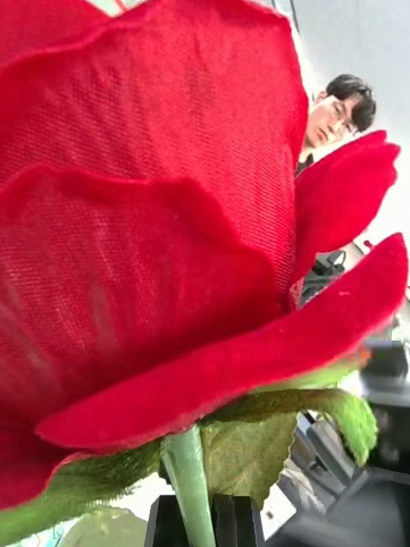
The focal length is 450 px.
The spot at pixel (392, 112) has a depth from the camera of 3945 mm.
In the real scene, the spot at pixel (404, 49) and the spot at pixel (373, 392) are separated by 3746 mm, point to point.
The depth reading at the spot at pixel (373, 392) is 175 mm.
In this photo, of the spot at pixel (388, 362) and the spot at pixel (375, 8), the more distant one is the spot at pixel (375, 8).
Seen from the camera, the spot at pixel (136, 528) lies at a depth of 404 mm.
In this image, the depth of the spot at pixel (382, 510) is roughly 190 mm.
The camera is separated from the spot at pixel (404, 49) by 3231 mm.
